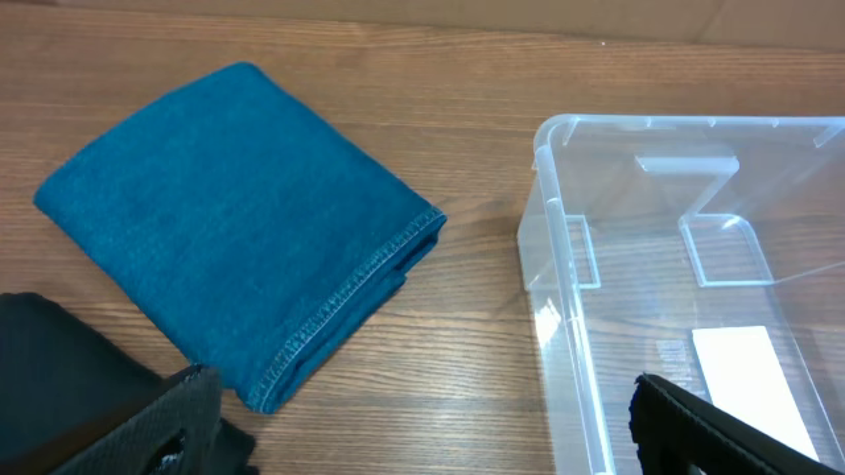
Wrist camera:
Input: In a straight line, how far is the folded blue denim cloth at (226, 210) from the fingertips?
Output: My estimate: 31.7 cm.
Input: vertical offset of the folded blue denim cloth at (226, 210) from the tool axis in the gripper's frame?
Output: It's 6.4 cm down.
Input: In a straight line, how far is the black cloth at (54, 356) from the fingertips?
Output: My estimate: 36.9 cm.
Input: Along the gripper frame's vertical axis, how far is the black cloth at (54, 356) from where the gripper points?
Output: It's 15.2 cm down in the gripper's frame.
